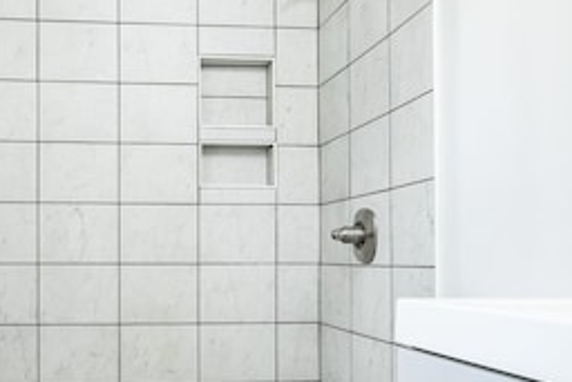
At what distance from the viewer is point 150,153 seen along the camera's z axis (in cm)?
231

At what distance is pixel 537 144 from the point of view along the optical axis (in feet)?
4.64

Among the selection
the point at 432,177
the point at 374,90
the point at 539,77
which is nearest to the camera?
the point at 539,77

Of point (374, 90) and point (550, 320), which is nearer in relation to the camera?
point (550, 320)

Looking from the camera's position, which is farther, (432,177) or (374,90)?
(374,90)

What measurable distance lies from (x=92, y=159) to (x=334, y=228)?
0.84 metres

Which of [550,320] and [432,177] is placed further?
[432,177]

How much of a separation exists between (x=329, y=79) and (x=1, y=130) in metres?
1.11

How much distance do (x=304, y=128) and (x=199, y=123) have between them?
369mm

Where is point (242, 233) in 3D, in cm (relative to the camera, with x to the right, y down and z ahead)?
(-16, 15, 239)

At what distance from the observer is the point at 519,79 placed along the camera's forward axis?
1472mm

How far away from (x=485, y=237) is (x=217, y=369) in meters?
1.14

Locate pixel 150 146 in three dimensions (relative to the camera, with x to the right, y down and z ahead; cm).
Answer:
(-47, -15, 231)

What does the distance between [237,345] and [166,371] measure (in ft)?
0.86

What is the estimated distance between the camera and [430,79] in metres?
1.70

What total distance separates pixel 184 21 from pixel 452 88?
3.52 ft

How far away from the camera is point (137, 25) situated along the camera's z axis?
2331 mm

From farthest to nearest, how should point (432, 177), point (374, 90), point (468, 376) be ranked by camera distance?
point (374, 90)
point (432, 177)
point (468, 376)

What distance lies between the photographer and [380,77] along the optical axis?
1.98 m

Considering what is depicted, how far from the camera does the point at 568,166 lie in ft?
4.33

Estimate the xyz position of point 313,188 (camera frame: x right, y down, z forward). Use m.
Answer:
(0.08, -0.01, 2.46)

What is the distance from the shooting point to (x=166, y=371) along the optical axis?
229cm

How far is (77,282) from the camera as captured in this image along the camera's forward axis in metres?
2.22
